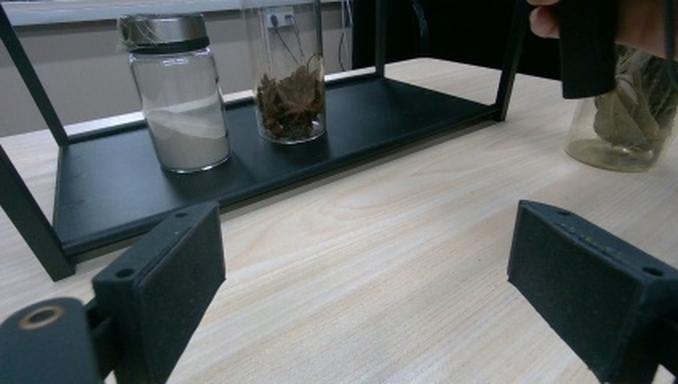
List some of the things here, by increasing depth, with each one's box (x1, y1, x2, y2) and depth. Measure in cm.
glass jar with white powder: [118, 14, 230, 173]; 22.9 cm
glass jar with dried leaves: [566, 46, 678, 171]; 25.0 cm
black metal rack: [0, 0, 528, 280]; 25.0 cm
glass jar with dried leaves: [243, 0, 326, 144]; 26.8 cm

